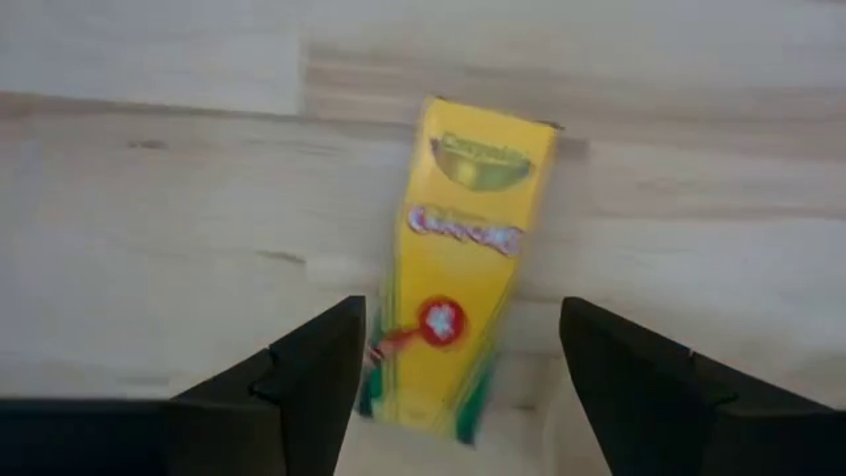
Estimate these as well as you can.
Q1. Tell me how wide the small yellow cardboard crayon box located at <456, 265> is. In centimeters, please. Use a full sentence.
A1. The real-world width of the small yellow cardboard crayon box located at <456, 265> is close to 3.4 cm.

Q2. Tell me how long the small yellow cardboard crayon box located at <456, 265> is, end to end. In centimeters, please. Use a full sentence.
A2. Physically, the small yellow cardboard crayon box located at <456, 265> is about 9.3 cm in length.

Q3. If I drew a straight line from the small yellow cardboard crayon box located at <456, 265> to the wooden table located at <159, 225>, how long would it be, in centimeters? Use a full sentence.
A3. The straight-line distance between the small yellow cardboard crayon box located at <456, 265> and the wooden table located at <159, 225> is 9.7 cm.

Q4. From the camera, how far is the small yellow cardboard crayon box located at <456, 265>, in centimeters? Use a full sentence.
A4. The range from the camera to the small yellow cardboard crayon box located at <456, 265> is 12.1 cm.

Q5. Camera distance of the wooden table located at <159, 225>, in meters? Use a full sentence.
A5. The distance between the lens and the wooden table located at <159, 225> is 0.138 m.

